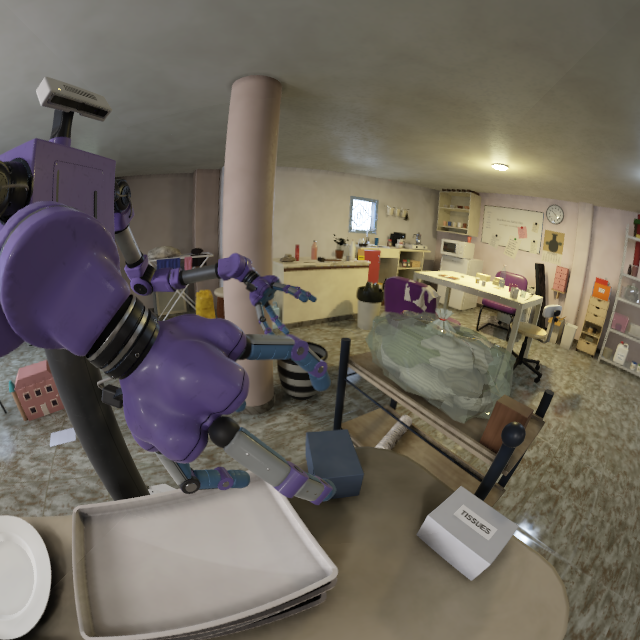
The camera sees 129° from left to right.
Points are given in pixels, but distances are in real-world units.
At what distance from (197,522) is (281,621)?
0.643ft

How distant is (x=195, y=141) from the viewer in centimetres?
204.8

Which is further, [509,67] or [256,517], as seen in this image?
[509,67]

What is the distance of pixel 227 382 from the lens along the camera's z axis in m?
0.178

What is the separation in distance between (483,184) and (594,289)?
2286 mm

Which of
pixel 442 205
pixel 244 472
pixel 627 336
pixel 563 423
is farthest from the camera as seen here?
pixel 442 205

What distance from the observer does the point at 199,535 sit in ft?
0.990

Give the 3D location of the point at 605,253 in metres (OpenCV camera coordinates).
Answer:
(4.173, -0.972, 2.582)

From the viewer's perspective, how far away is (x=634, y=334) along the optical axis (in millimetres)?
2087

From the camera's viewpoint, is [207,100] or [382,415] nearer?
[382,415]

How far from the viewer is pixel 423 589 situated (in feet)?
0.912

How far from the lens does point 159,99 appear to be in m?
1.176

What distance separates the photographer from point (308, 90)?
132.2 centimetres

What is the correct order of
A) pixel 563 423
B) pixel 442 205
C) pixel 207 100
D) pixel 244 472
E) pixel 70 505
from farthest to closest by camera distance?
pixel 442 205 > pixel 563 423 > pixel 207 100 > pixel 70 505 > pixel 244 472

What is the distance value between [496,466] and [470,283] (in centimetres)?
258.4

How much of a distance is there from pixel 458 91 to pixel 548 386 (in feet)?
8.672

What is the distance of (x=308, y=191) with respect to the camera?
368.4 cm

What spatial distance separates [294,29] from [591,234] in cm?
454.0

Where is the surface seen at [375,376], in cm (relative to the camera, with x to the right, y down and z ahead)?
(17.8, 18.1, 89.1)

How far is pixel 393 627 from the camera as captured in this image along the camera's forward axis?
0.221 m

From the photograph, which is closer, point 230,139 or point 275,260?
point 230,139

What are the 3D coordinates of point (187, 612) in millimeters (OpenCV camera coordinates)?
(-159, 352, 184)

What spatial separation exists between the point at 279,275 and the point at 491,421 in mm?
2823
